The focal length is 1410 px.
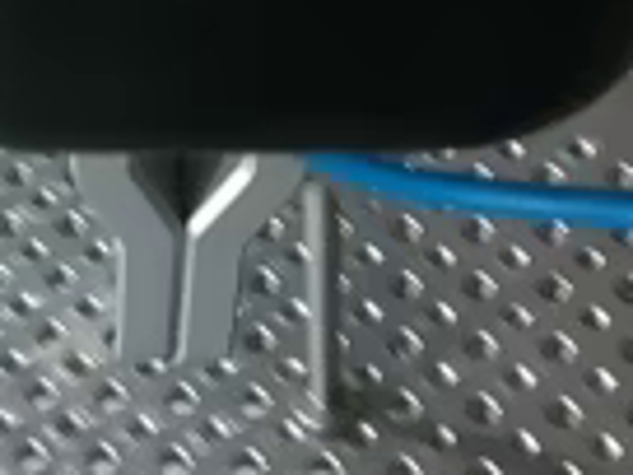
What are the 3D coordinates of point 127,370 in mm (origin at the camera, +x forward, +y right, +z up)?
(398, -53, -38)

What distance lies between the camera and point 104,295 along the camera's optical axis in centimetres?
41.4

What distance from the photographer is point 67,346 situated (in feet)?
1.32

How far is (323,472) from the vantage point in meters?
0.38

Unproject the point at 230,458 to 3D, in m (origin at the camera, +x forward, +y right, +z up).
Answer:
(0.382, -0.023, -0.060)

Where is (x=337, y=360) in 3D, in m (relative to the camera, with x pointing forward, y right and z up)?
(0.370, 0.005, -0.032)

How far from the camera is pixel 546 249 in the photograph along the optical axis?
0.42 meters

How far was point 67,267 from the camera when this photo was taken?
0.42 metres

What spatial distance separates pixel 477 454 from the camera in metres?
0.38

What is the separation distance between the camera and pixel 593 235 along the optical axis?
422 millimetres

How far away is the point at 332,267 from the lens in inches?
13.22

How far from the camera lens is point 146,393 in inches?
15.51
